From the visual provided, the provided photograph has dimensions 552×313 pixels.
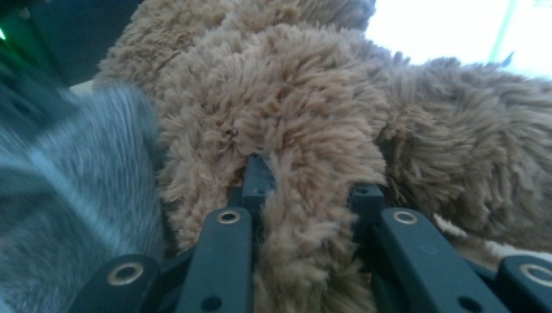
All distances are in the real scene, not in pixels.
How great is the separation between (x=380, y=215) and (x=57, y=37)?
119.1 centimetres

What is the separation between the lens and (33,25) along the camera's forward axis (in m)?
0.86

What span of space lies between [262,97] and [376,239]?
54mm

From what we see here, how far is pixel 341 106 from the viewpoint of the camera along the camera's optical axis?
0.09 meters

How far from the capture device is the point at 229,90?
0.10 metres

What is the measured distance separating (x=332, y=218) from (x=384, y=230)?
1.4 cm

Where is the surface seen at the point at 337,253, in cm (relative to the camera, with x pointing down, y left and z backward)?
(2.6, -1.7, -7.6)

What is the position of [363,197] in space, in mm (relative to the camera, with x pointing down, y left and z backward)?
(11, -24, -78)

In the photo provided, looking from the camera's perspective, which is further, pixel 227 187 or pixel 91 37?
pixel 91 37

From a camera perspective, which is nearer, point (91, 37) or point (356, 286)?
point (356, 286)

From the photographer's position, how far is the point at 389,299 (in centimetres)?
6.7

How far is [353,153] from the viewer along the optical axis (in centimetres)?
8.4

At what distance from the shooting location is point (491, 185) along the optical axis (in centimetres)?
9.5

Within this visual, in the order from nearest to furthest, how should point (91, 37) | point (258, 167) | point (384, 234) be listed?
point (384, 234) → point (258, 167) → point (91, 37)

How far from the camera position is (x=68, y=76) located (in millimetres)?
984

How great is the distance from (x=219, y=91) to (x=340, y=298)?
0.243ft

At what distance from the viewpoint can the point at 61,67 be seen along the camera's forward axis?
96.1 centimetres
